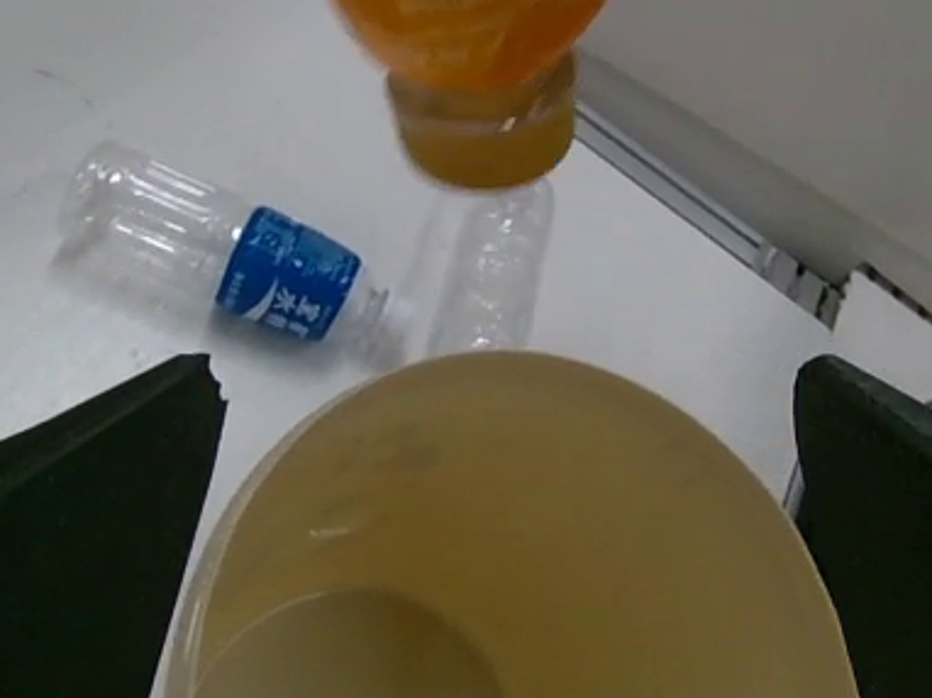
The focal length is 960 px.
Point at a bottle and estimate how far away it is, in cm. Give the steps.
Position in the image: (147, 225)
Opposite edges: (69, 193), (379, 317)
Size in the image = √((379 − 69)² + (317 − 193)²) = 334 px
Physical size ≈ 20.3 cm
Depth = focal length × physical size ÷ size in the image = 960 × 20.3 ÷ 334 = 58.3 cm
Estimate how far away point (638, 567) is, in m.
0.429
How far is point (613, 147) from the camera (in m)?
0.841
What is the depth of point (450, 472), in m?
0.433
